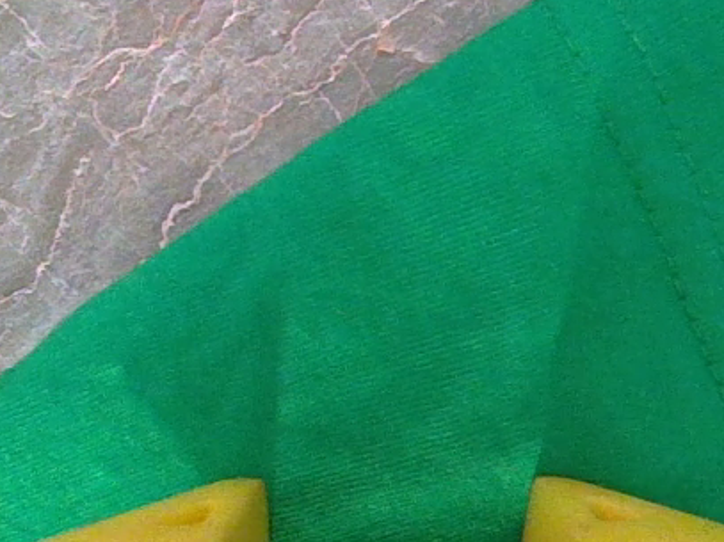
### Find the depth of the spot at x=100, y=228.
roughly 105 mm

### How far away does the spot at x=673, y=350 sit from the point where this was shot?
roughly 86 mm

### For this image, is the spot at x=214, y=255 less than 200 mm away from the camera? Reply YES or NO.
YES

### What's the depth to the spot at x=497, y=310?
roughly 90 mm

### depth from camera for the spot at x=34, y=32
roughly 106 mm

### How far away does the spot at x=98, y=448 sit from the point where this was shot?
roughly 98 mm

